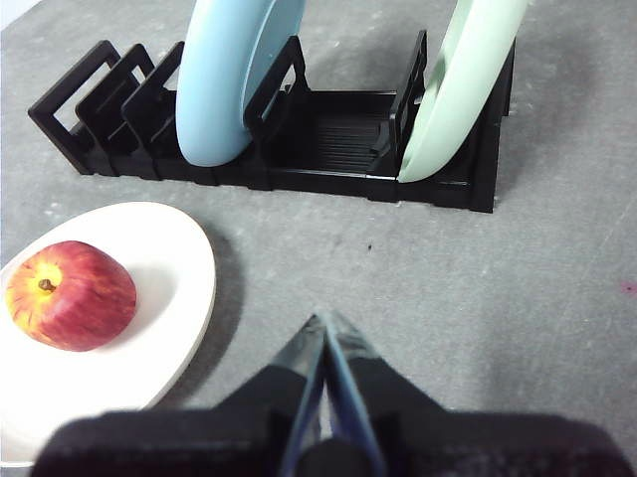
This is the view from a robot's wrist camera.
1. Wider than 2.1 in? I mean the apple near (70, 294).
Yes
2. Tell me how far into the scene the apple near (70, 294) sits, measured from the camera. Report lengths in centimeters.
27.0 cm
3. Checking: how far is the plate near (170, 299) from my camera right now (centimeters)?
33.2 cm
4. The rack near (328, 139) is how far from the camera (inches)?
15.9 in
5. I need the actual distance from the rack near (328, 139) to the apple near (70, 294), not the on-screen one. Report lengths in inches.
9.4 in
